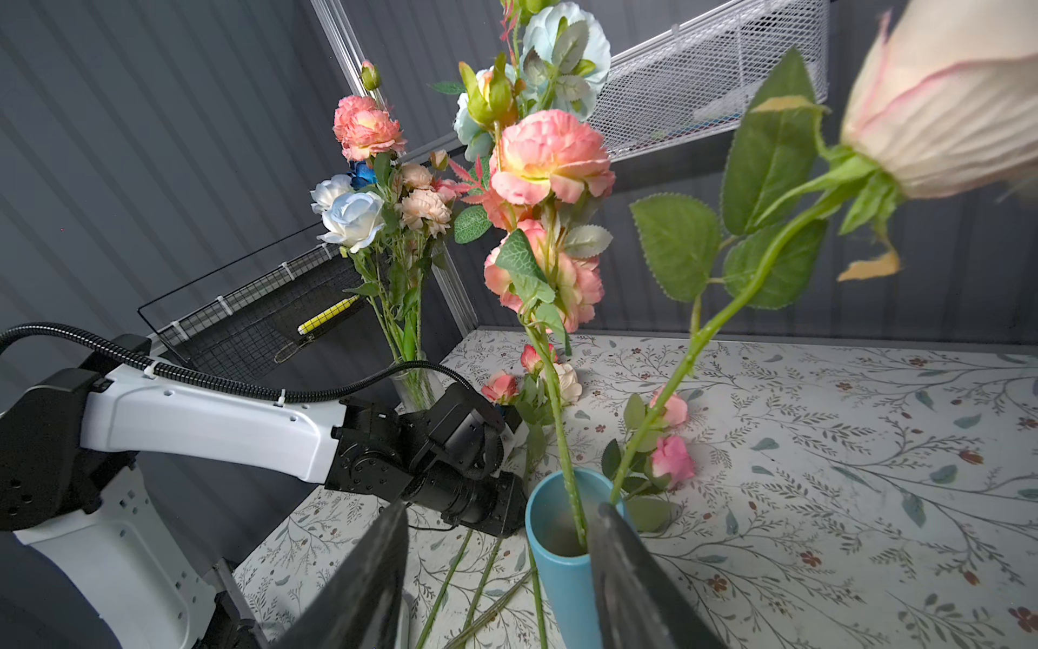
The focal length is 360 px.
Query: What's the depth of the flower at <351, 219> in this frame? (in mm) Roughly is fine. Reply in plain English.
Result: Approximately 417 mm.
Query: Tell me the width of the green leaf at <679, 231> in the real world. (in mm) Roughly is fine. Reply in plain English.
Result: roughly 32 mm
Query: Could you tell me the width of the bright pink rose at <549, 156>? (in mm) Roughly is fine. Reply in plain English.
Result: Something like 40 mm.
